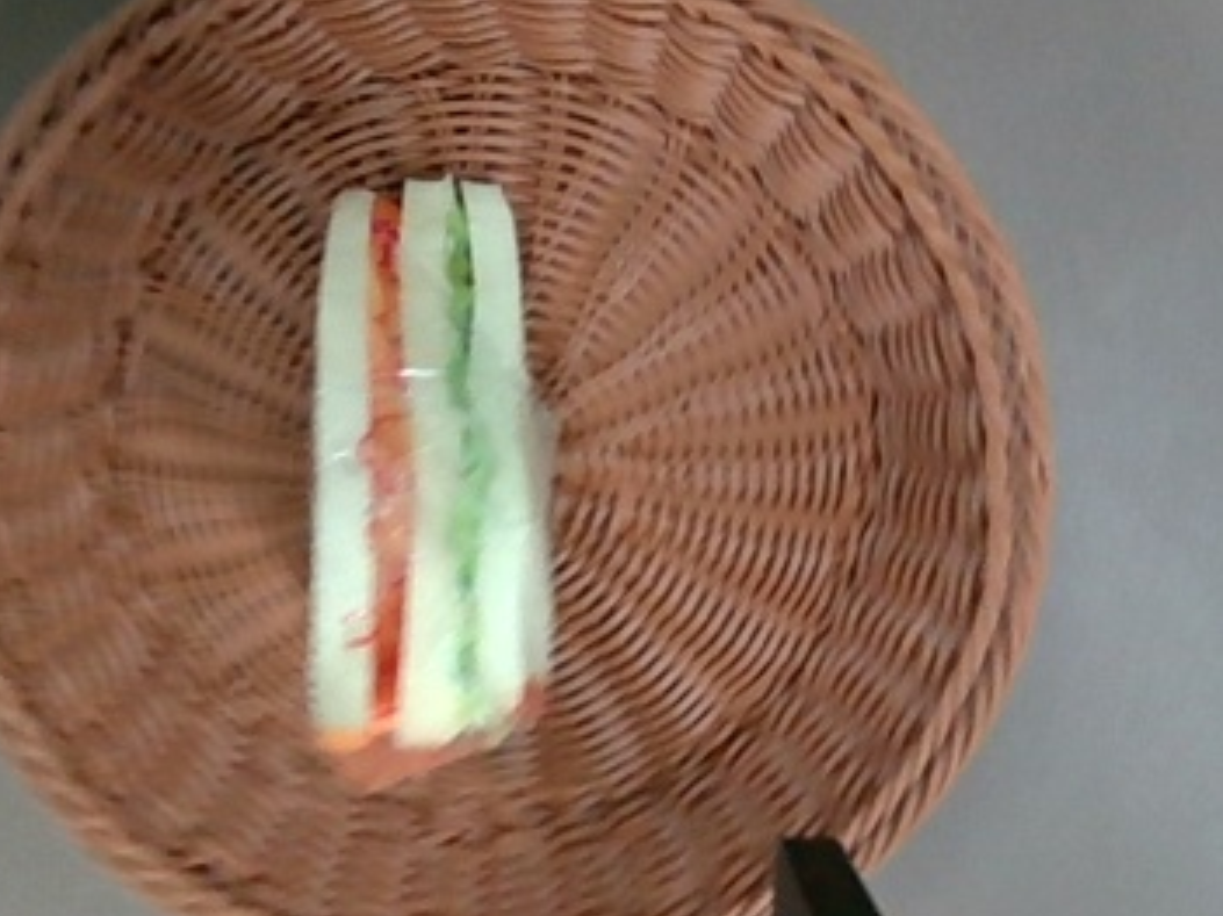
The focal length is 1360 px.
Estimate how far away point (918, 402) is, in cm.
36.0
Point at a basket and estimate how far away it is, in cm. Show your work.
Pixel: (782, 322)
Edge pixels: (22, 773), (928, 129)
Size in pixels = √((928 - 22)² + (773 - 129)²) = 1112 px
Physical size ≈ 29.0 cm
Distance from the camera = focal length · physical size / size in pixels = 1360 · 29.0 / 1112 = 35.5 cm
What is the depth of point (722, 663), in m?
0.392
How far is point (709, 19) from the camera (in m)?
0.322
